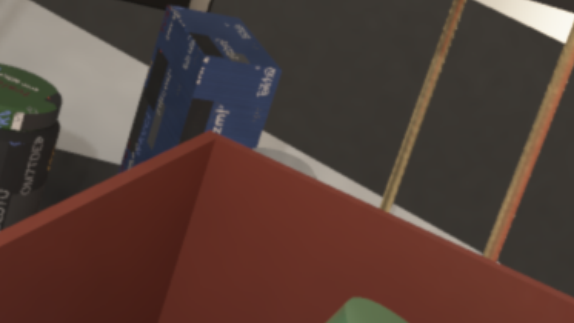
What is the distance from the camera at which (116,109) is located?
4.341ft

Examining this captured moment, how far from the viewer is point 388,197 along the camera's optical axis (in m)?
1.20

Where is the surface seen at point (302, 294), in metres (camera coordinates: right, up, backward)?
(0.008, -0.068, -0.735)

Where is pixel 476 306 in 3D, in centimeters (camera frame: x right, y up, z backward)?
(9.3, -7.2, -69.8)

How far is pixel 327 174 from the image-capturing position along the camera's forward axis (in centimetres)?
133.2

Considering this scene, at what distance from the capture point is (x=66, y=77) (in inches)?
53.52

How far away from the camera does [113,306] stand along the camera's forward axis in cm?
70.4

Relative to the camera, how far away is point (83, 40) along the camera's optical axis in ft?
4.80

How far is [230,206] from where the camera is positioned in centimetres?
74.0

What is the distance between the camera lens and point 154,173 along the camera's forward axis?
0.68 meters

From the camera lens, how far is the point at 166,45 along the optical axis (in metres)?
1.07
